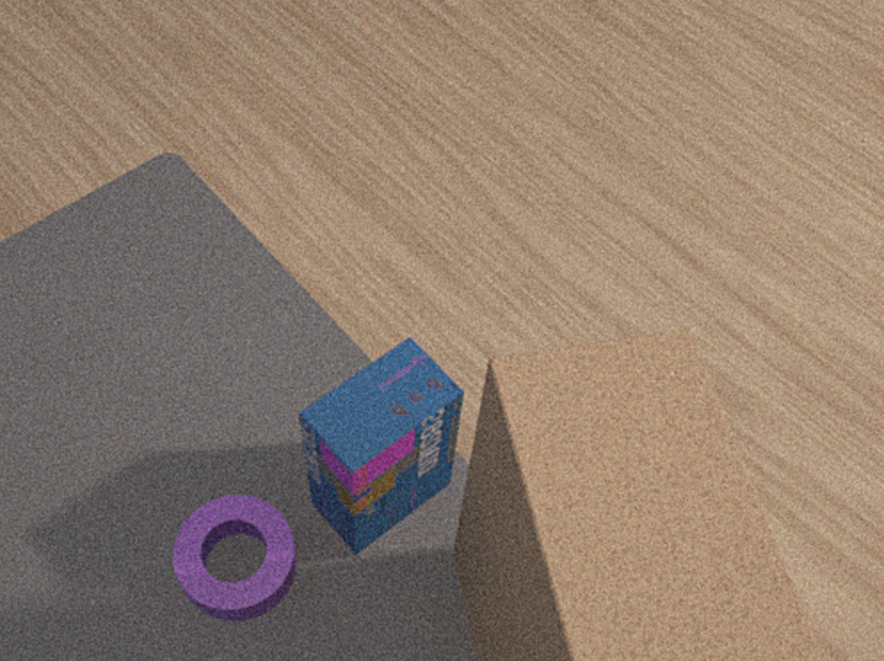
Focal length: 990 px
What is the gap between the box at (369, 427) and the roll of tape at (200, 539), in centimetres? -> ~1.9 cm
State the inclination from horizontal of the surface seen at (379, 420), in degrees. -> ~0°
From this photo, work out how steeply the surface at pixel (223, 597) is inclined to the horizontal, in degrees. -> ~1°
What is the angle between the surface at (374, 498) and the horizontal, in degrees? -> ~90°
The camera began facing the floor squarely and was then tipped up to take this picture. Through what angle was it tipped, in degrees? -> ~33°
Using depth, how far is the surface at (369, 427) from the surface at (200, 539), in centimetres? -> ~11.6 cm
